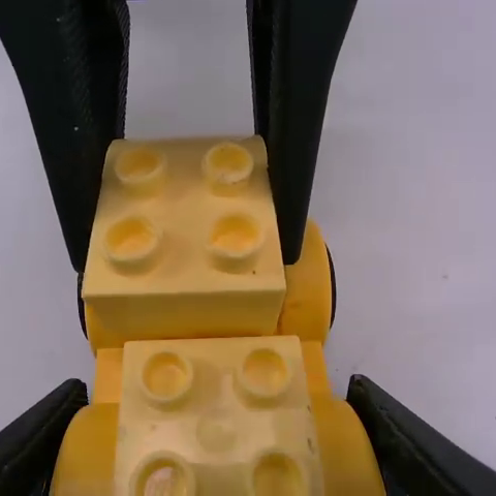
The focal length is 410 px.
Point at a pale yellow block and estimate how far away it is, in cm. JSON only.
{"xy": [216, 419], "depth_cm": 6.5}
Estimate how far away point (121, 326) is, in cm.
7.3
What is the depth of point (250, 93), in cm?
18.3
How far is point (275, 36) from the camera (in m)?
0.064
